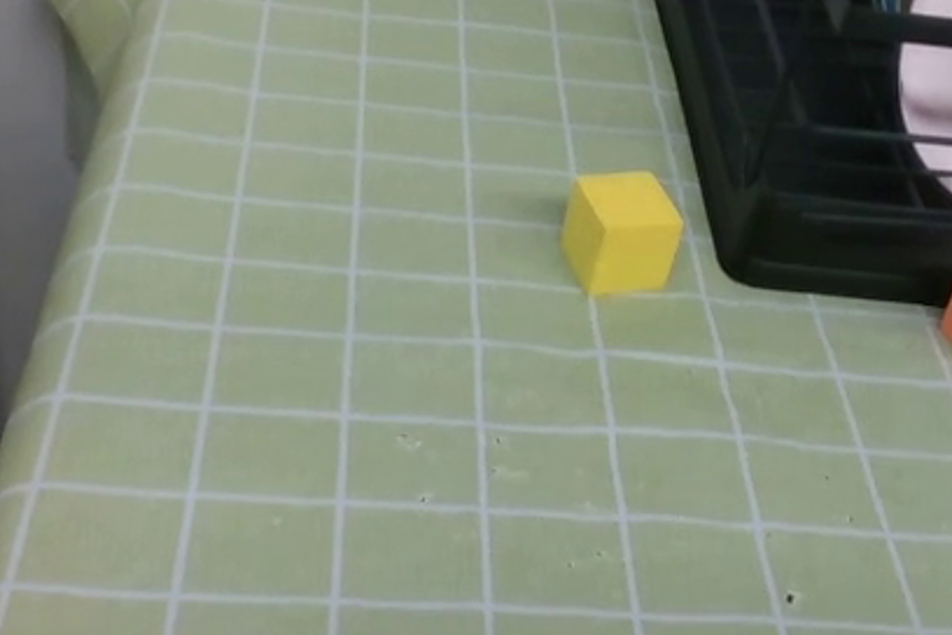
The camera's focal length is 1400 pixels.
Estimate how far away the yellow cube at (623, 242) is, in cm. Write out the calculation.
Physical span ~ 5.1 cm
Edge pixels: (623, 173), (623, 292)
Apparent span = 292 - 173 = 119 px
Distance = focal length * physical span / apparent span = 1400 * 5.1 / 119 = 60.0 cm
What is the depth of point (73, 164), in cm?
93.1
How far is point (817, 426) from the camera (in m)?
0.551
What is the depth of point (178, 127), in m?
0.653
